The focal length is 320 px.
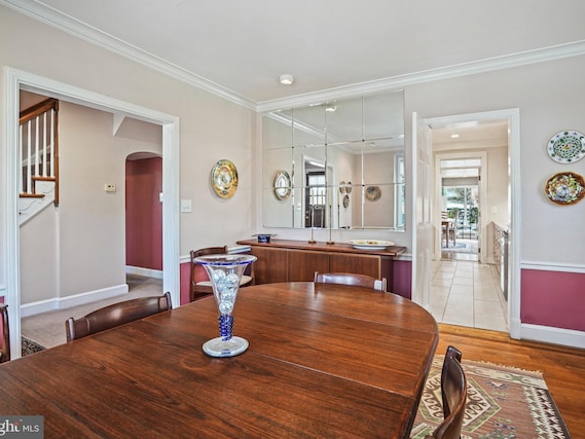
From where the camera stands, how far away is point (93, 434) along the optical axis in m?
0.70

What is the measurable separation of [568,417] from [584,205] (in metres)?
1.77

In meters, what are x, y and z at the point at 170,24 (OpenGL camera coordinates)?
(-0.91, 1.46, -2.42)

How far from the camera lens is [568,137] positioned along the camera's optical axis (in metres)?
2.71

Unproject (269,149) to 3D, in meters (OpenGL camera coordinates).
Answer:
(-0.29, 0.93, -4.25)

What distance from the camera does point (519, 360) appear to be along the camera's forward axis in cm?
252

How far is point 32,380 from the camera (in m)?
0.91

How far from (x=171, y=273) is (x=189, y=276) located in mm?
207

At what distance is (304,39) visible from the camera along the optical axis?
2596 mm

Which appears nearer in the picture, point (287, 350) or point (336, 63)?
point (287, 350)

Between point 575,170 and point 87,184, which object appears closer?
point 575,170

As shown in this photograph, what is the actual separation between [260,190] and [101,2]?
2522mm

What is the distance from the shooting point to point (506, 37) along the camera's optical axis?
8.31 ft

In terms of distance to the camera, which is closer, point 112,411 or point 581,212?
point 112,411

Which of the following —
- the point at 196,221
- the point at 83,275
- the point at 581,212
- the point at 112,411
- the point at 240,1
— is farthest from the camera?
the point at 83,275

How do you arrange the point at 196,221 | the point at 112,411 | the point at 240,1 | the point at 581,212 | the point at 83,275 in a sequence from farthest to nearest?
the point at 83,275, the point at 196,221, the point at 581,212, the point at 240,1, the point at 112,411

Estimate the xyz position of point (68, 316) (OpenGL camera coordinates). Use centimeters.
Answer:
(-250, -108, -366)

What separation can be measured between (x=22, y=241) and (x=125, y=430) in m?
3.97

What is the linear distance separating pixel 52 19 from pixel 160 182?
3.51 m

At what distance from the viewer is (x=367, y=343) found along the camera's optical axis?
1160 mm

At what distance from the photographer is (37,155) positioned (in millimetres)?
3945

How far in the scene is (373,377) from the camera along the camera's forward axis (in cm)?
93

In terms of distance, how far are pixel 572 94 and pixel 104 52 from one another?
3.96 metres
